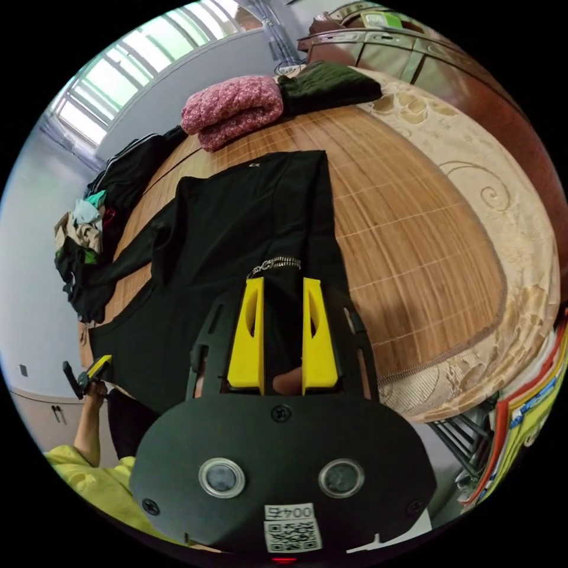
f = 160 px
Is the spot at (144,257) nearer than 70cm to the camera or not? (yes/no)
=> Yes
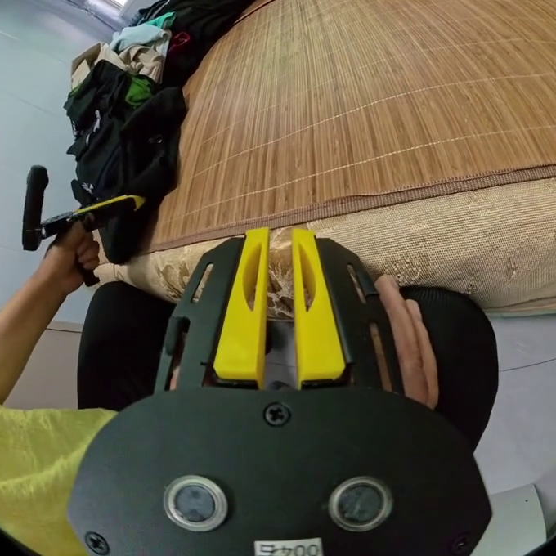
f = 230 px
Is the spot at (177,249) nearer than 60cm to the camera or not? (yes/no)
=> Yes
